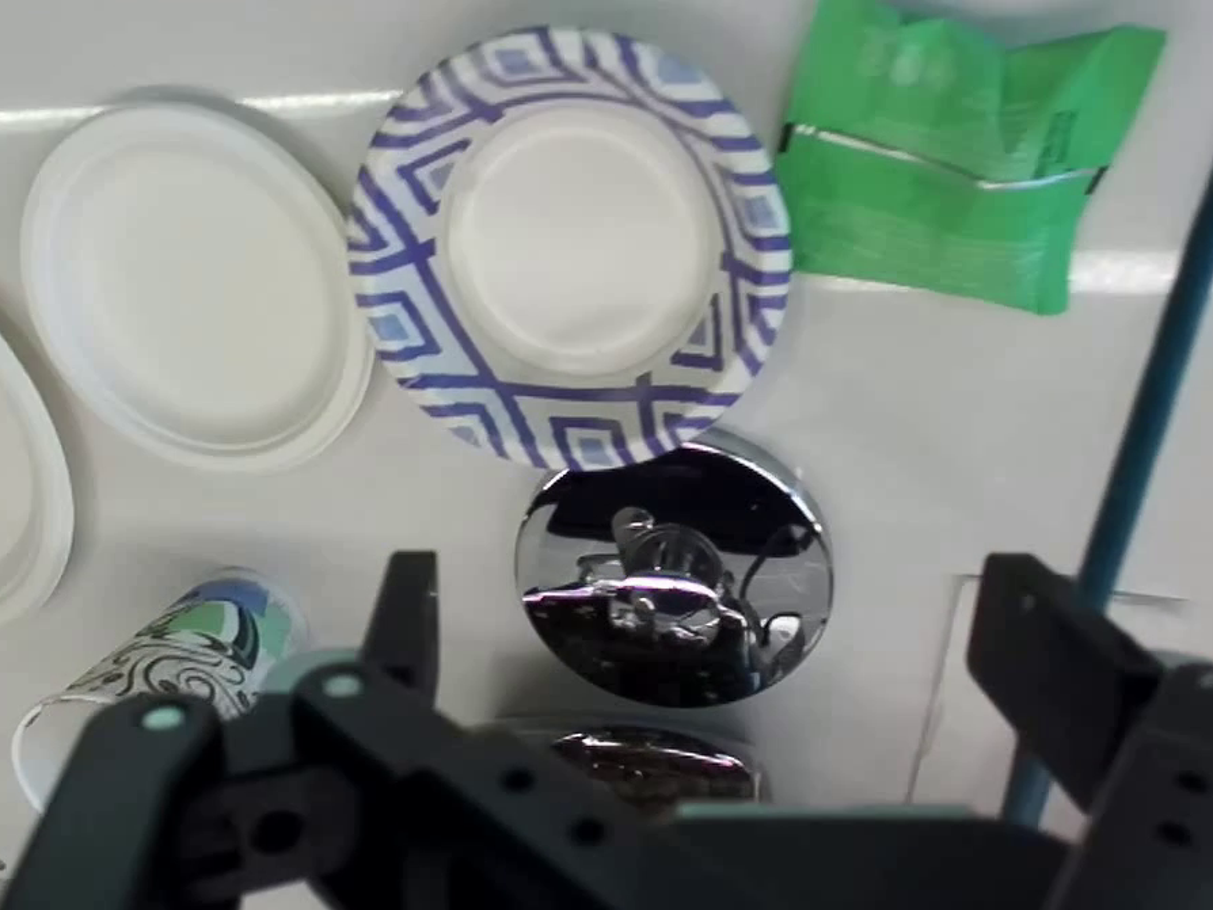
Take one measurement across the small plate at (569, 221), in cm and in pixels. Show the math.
Actual size ≈ 14.5 cm
Edges: (367, 314), (775, 183)
Apparent size = √((775 - 367)² + (314 - 183)²) = 429 px
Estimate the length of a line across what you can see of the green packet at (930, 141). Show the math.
Actual size ≈ 9.3 cm
Edges: (788, 116), (1100, 172)
Apparent size = √((1100 - 788)² + (172 - 116)²) = 317 px
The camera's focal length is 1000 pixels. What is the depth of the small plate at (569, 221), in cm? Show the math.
Distance from the camera = focal length · actual size / apparent size = 1000 · 14.5 / 429 = 33.8 cm
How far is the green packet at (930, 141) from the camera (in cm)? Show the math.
Distance from the camera = focal length · actual size / apparent size = 1000 · 9.3 / 317 = 29.3 cm
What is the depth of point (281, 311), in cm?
39.8
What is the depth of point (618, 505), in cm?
39.1
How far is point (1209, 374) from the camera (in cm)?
33.2
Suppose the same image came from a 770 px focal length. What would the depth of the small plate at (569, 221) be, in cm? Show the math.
Distance from the camera = focal length · actual size / apparent size = 770 · 14.5 / 429 = 26.0 cm
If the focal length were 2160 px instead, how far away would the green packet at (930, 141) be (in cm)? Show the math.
Distance from the camera = focal length · actual size / apparent size = 2160 · 9.3 / 317 = 63.4 cm
